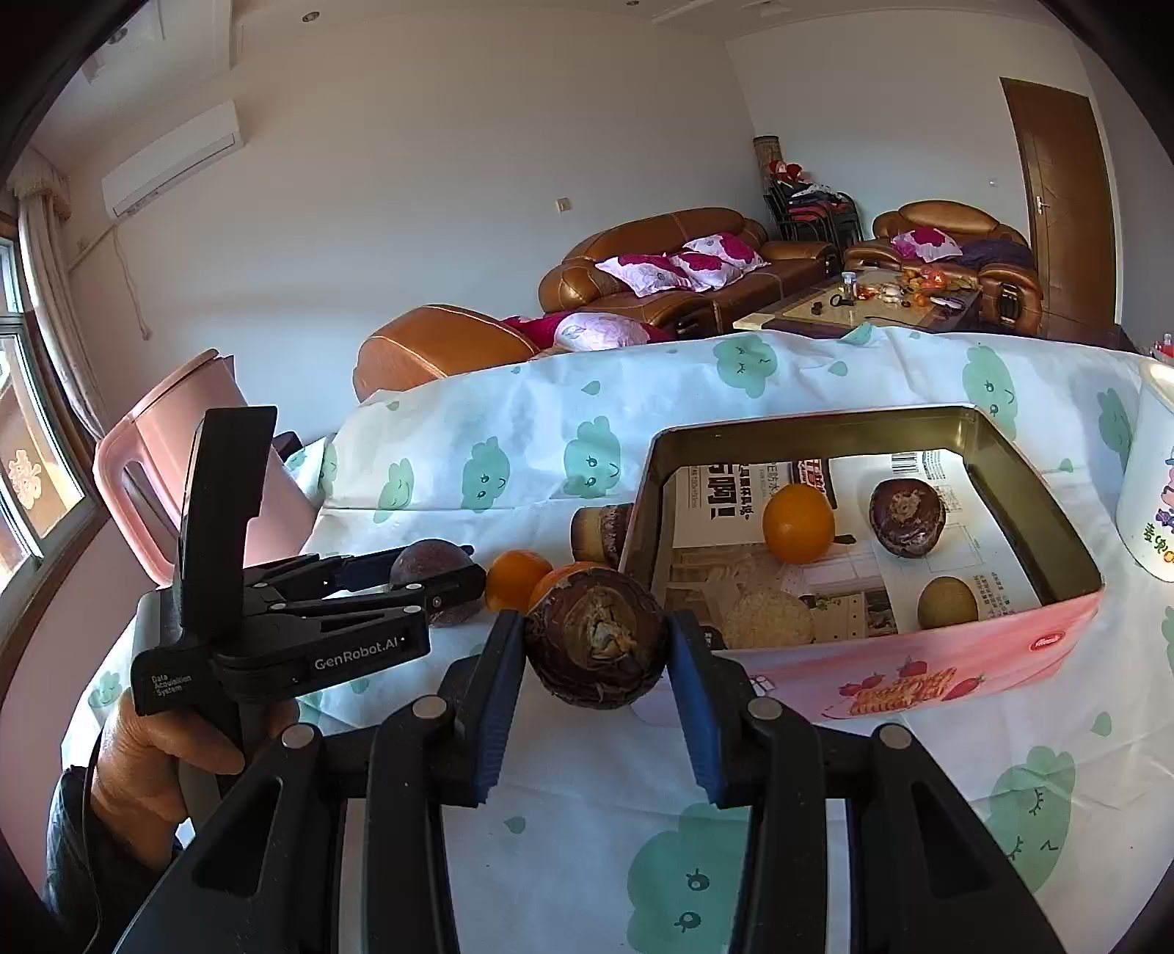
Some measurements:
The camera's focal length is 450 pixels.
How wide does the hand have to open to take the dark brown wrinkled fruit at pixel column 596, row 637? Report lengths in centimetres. Maybe 3.6 centimetres.
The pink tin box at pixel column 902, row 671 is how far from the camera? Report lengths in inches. 4.5 inches or so.
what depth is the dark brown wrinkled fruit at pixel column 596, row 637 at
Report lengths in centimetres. It's 10.6 centimetres away.
